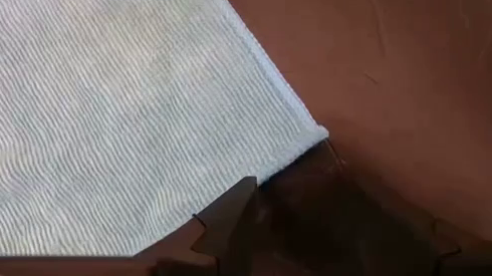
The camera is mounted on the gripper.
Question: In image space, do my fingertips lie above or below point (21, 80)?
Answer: below

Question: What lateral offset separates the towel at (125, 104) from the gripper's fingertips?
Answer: left 6.8 centimeters

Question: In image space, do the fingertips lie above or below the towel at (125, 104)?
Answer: below

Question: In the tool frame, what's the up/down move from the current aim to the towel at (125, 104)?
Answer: up 2.1 centimeters

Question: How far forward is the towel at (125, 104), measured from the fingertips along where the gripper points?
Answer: 2.9 centimeters

